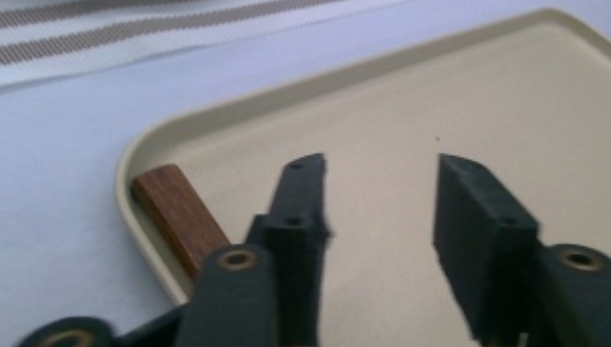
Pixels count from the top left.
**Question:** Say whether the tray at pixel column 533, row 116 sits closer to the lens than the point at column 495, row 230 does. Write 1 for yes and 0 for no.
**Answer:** 0

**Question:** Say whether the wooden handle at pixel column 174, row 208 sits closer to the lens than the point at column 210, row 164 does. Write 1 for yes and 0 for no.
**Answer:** 1

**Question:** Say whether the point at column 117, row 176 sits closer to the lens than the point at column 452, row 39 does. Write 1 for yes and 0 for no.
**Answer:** 1

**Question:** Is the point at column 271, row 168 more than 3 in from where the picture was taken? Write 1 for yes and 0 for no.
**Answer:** 1

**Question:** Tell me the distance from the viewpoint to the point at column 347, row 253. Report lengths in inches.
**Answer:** Roughly 6.3 in from the viewpoint.

